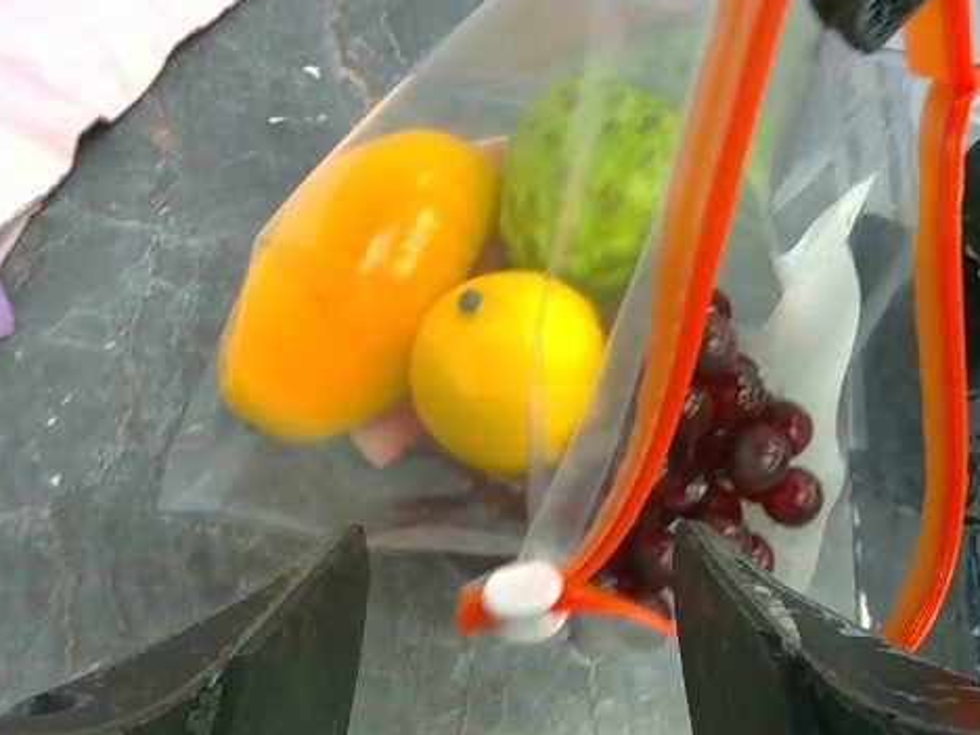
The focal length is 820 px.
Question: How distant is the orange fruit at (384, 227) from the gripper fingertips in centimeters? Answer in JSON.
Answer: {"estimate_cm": 14.1}

